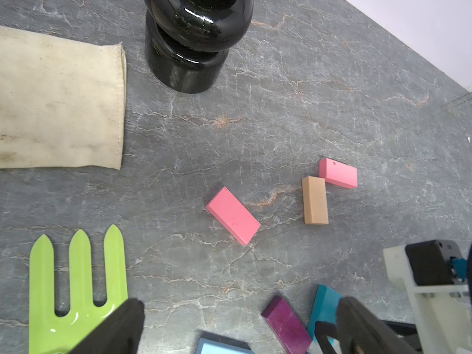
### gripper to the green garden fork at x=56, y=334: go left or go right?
left

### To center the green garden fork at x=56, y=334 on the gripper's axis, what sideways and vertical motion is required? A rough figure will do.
left: 0.14 meters, then down: 0.09 meters

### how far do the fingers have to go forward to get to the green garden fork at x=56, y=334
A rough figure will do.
0.05 meters

